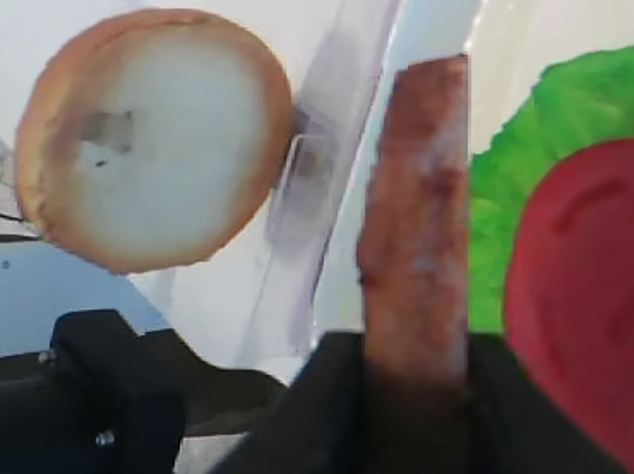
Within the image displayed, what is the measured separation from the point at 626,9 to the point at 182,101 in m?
0.14

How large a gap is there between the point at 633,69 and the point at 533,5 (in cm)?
5.7

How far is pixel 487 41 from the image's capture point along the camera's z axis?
0.25 metres

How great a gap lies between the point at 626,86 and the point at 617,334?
2.30 inches

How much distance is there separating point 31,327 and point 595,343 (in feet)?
2.76

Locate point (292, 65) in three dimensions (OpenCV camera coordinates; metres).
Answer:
(-0.009, -0.066, 0.325)

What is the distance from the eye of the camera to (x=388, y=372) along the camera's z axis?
0.10 meters

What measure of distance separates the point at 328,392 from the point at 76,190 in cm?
19.1

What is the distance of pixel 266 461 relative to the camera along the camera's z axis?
0.09m

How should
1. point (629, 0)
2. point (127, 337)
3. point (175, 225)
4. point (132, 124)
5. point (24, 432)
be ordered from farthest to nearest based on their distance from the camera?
point (127, 337)
point (24, 432)
point (175, 225)
point (132, 124)
point (629, 0)

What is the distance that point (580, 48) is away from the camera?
0.23 meters

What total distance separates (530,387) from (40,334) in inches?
36.08

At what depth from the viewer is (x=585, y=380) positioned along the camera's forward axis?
0.636 ft

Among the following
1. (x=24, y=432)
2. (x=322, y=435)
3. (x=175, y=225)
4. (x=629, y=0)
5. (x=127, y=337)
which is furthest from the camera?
(x=127, y=337)

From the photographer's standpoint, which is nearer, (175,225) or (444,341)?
(444,341)

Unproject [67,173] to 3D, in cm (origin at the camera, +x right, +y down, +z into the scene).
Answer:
(-7.5, -2.0, 26.7)

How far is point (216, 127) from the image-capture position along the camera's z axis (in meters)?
0.29

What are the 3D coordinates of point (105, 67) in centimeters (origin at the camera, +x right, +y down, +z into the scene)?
(-6.3, -5.1, 25.9)

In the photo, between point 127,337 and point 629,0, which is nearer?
point 629,0

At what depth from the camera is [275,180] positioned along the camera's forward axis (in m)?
0.32

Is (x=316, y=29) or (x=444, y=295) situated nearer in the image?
(x=444, y=295)

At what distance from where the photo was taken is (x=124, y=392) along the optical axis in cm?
41.3

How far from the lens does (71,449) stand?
40.8 cm
